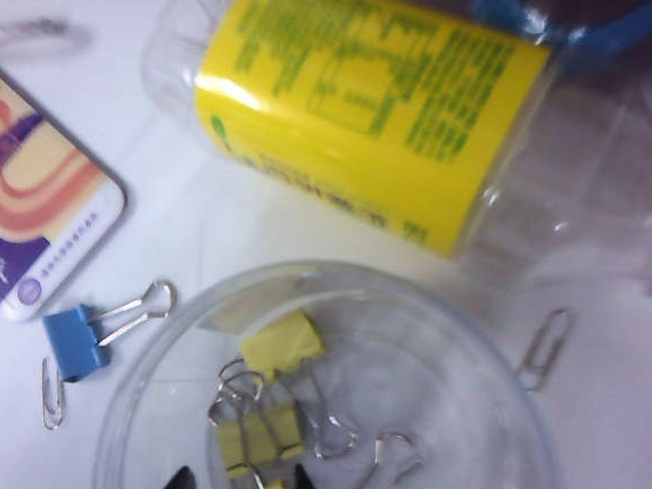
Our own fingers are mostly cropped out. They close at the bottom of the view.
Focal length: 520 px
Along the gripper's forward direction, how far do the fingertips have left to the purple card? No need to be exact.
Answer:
128 mm
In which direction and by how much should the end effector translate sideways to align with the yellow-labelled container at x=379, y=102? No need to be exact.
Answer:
right 29 mm
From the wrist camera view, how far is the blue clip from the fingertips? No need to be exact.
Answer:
120 mm
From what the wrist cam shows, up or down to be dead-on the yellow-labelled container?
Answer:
up
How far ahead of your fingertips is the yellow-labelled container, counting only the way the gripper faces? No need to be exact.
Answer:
72 mm
